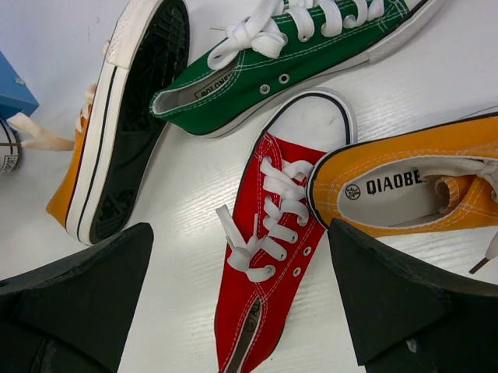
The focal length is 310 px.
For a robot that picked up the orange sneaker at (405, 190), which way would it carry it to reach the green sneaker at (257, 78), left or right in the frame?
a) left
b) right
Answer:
a) left
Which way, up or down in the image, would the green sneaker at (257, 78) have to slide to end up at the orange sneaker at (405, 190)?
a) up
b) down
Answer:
b) down
